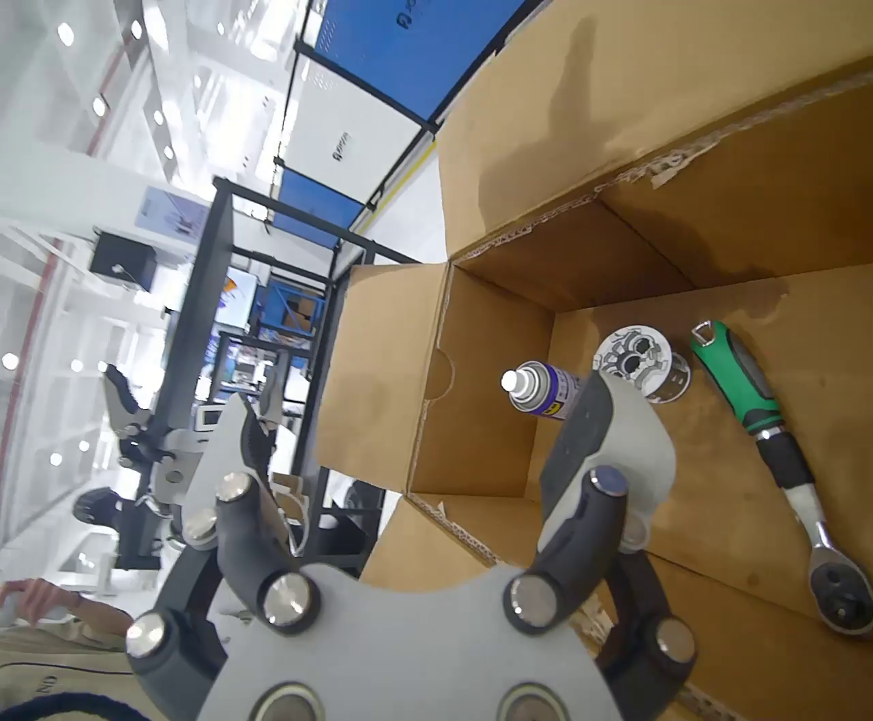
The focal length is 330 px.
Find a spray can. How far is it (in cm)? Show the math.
Pixel: (541, 389)
Endpoints: (529, 412), (548, 363)
Size in the image = √((548 - 529)² + (412 - 363)²) = 53 px
Real size ≈ 4.2 cm
Depth = focal length · real size / size in the image = 330 · 4.2 / 53 = 26.2 cm
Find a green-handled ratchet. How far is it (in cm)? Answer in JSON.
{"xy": [711, 346], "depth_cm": 22.7}
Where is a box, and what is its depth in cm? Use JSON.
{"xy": [671, 166], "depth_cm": 15.3}
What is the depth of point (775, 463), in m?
0.19
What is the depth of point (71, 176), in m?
2.22
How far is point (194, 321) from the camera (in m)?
0.65
